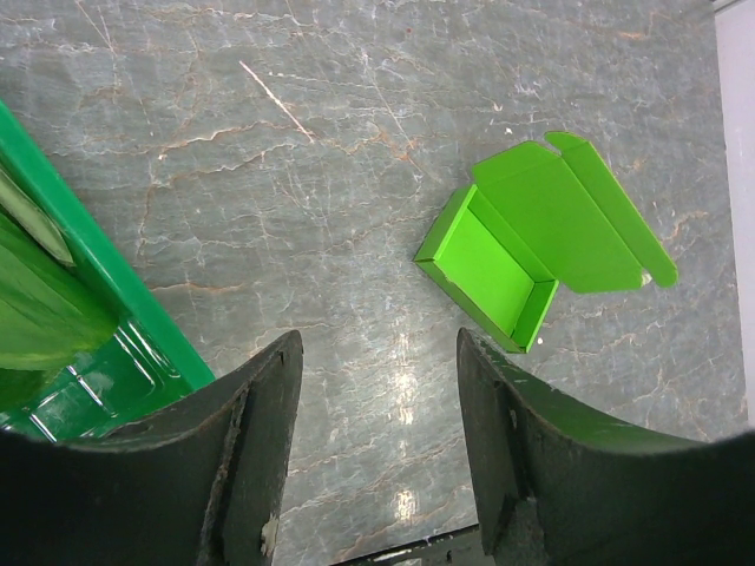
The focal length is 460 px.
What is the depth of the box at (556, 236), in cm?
32.8
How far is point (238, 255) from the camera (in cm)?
29.1
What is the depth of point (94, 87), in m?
0.256
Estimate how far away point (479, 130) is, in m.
0.420
